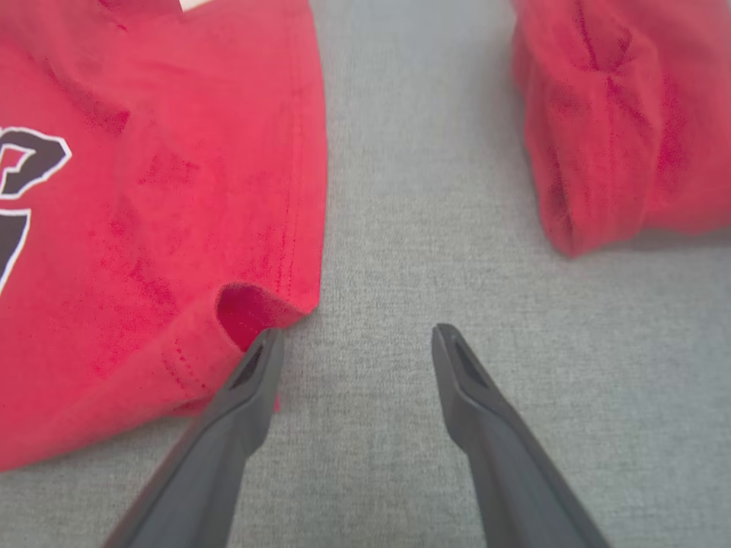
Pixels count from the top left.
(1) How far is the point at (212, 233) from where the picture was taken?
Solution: about 15.9 cm
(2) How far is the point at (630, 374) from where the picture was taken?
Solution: about 13.6 cm
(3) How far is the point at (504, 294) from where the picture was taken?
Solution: about 15.0 cm
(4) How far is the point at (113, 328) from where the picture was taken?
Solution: about 13.7 cm
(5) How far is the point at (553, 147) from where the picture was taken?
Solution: about 15.4 cm
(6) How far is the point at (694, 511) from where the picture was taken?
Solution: about 11.5 cm
